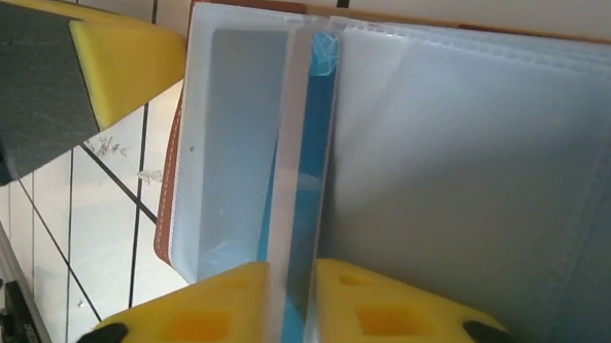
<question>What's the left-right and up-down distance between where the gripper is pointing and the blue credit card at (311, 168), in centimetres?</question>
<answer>0.4 right, then 2.4 up</answer>
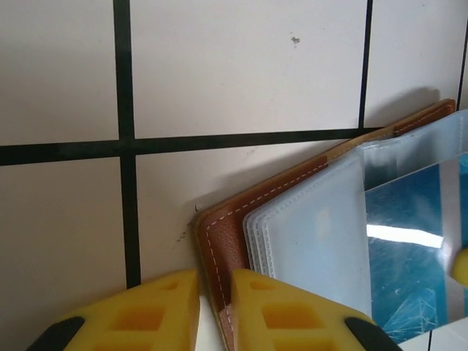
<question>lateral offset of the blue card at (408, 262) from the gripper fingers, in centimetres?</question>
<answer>8.2 right</answer>
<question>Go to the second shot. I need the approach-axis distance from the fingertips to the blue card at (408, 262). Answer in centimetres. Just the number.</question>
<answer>3.2</answer>
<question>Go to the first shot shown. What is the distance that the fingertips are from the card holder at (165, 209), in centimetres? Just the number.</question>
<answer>7.7</answer>
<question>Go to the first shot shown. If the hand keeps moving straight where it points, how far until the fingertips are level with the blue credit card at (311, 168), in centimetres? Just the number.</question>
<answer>1.0</answer>
